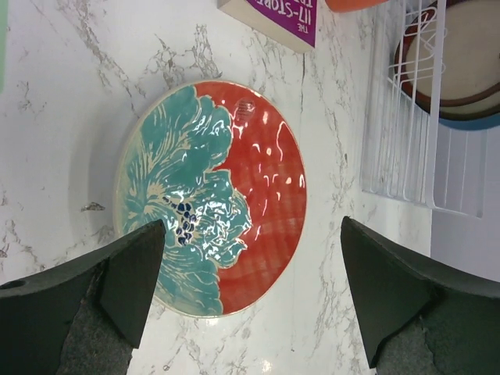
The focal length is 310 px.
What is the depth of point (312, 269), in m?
0.416
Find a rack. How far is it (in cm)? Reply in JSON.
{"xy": [419, 162], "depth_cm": 67.1}
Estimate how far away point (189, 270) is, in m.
0.269
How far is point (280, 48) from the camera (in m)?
0.362
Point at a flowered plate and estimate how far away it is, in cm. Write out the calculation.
Position in the image: (211, 163)
Opposite edges: (210, 81), (210, 316)
Apparent span = 316 − 81 = 235 px
True span ≈ 20.5 cm
Depth = focal length × true span / apparent span = 310 × 20.5 / 235 = 27.0 cm
